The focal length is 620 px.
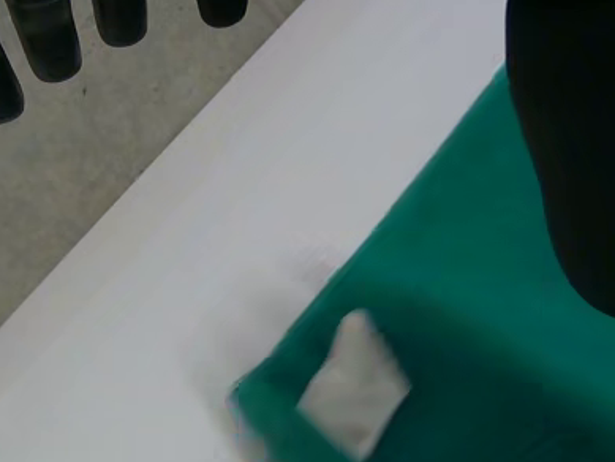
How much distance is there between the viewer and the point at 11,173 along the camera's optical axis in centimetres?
59.8

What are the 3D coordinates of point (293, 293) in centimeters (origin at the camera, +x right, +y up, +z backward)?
(-0.8, -3.2, -31.1)

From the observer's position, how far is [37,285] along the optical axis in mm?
633

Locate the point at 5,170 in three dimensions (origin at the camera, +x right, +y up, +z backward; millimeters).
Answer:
(-302, 61, -595)

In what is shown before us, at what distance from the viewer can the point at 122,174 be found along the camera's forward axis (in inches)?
25.59

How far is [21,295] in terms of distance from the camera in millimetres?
628

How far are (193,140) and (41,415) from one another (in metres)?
0.309

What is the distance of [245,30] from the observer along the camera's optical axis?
0.675 meters

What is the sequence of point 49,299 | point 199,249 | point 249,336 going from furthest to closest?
point 49,299 > point 199,249 > point 249,336

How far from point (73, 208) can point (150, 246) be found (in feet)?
0.648

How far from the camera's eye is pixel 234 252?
383mm

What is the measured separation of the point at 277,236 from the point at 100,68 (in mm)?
360

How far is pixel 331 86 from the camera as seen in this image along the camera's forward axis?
46.9 cm

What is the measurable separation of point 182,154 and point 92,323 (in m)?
0.211

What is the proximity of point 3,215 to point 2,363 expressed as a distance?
0.156m

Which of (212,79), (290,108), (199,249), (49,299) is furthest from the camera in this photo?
(212,79)

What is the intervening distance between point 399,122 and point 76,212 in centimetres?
40.5

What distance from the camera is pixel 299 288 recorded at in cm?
31.1

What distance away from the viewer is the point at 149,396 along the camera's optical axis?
330 mm

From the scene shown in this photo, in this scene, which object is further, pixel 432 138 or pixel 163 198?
pixel 163 198

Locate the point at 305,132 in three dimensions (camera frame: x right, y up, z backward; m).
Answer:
(-0.002, 0.068, -0.439)

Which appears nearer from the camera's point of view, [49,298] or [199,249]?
[199,249]

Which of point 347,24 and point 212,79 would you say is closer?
point 347,24
